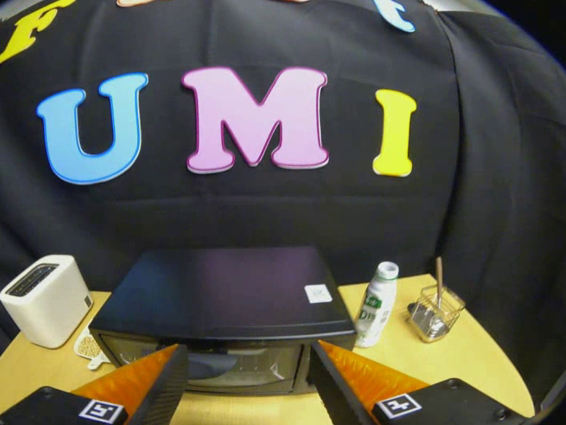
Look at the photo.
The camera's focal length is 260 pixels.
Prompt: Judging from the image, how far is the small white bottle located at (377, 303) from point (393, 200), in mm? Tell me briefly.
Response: Approximately 533 millimeters.

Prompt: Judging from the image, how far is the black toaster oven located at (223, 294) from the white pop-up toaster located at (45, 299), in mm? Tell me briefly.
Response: Approximately 413 millimeters.

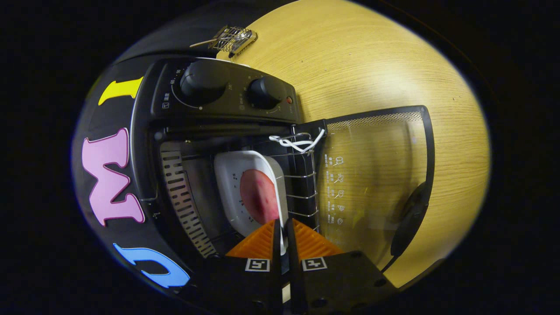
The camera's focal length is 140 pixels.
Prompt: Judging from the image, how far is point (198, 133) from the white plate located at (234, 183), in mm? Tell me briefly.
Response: Approximately 129 millimeters.

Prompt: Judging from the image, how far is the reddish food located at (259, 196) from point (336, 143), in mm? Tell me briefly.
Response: Approximately 125 millimeters.

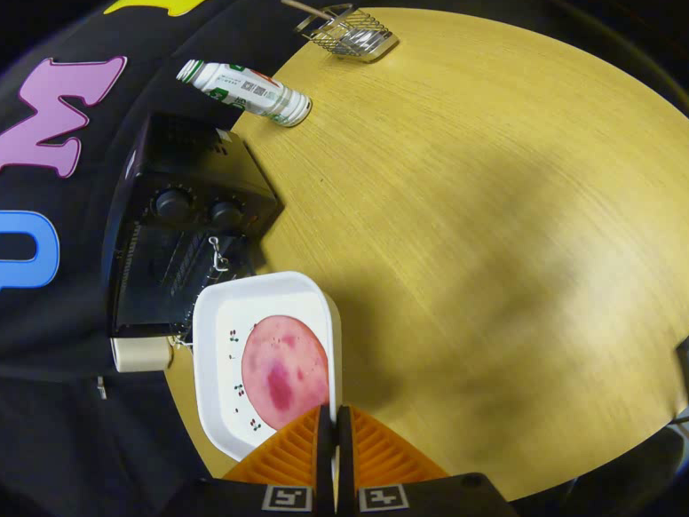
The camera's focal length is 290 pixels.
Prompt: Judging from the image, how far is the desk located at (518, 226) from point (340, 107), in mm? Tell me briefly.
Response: Approximately 269 millimeters.

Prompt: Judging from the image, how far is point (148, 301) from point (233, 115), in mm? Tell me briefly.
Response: Approximately 539 millimeters.

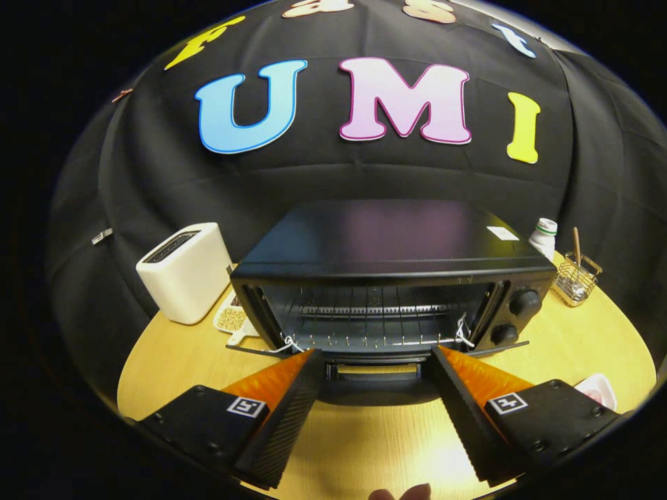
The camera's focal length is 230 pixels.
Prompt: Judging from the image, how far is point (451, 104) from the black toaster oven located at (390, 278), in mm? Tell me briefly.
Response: Approximately 608 millimeters.

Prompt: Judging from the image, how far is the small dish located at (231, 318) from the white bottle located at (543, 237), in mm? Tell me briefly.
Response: Approximately 585 millimeters.

